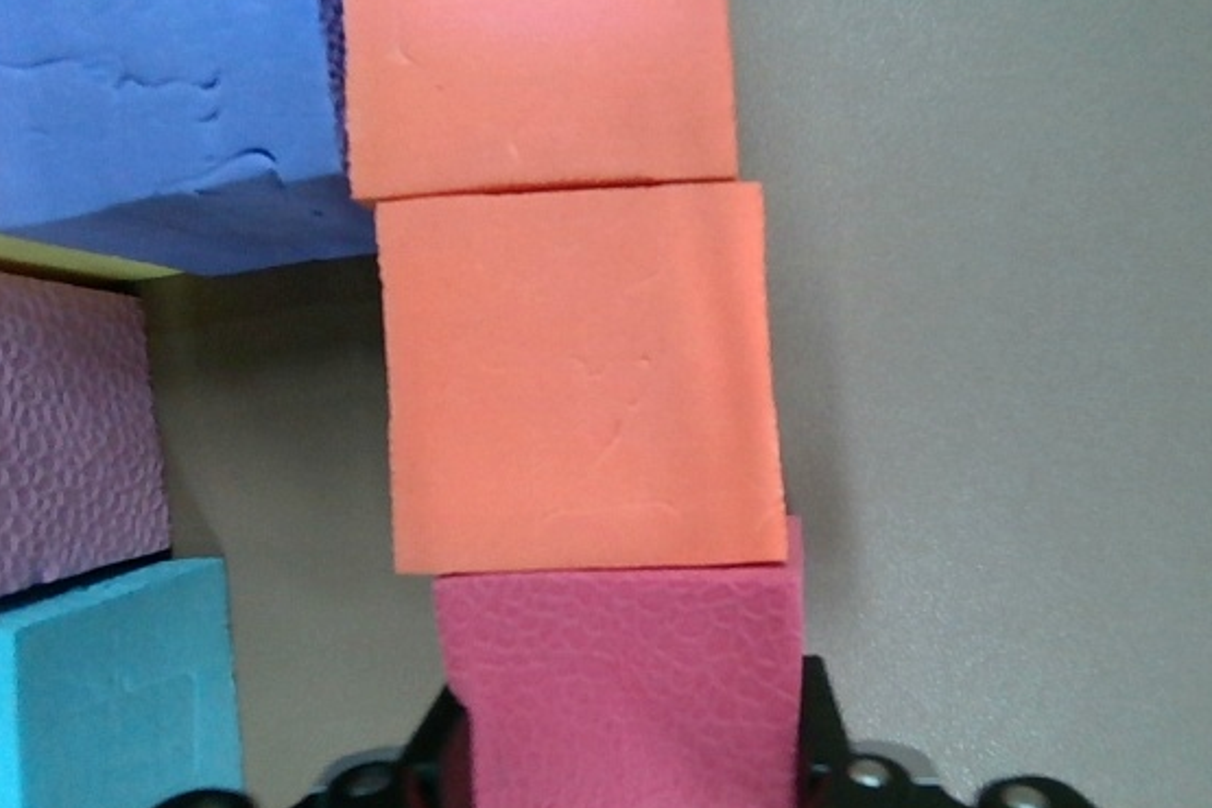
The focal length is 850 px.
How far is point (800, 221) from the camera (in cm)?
18.8
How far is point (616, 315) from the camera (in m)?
0.131
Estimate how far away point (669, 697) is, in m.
0.131
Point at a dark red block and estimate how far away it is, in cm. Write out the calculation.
Position in the image: (623, 732)
Opposite edges: (467, 721), (799, 712)
Span in the image = sqrt((799 - 467)^2 + (721 - 712)^2) = 332 px
Physical span ≈ 5.3 cm
Distance = focal length * physical span / span in the image = 850 * 5.3 / 332 = 13.6 cm
